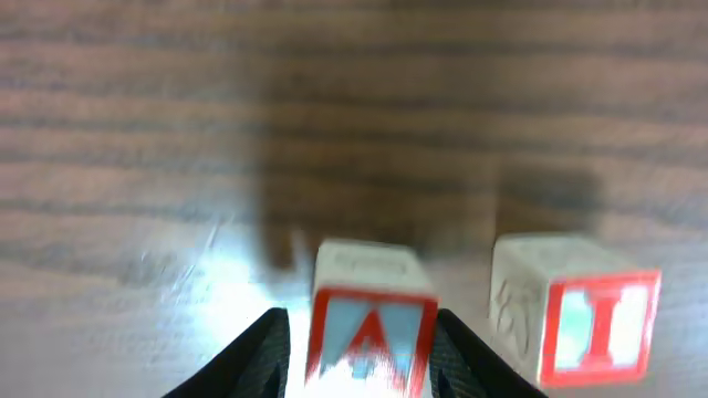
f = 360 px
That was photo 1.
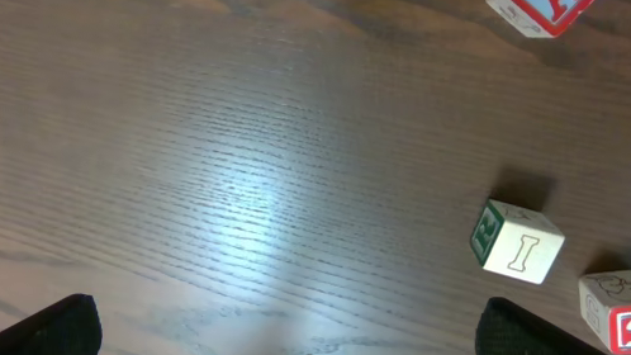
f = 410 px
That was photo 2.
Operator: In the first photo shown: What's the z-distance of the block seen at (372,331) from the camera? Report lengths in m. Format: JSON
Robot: {"answer_m": 0.084}
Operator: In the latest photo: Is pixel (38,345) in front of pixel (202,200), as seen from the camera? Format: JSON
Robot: {"answer": true}
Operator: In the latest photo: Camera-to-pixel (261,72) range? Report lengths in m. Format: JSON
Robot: {"answer_m": 0.225}
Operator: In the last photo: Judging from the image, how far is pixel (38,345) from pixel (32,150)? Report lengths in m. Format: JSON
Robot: {"answer_m": 0.230}
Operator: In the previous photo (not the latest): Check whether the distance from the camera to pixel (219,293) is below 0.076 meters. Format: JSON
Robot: {"answer": false}
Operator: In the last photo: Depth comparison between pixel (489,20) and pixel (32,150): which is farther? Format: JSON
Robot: {"answer": "pixel (32,150)"}
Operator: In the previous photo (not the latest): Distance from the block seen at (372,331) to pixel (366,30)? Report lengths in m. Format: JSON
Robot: {"answer_m": 0.079}
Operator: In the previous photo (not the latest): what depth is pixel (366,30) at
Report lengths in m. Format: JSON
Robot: {"answer_m": 0.099}
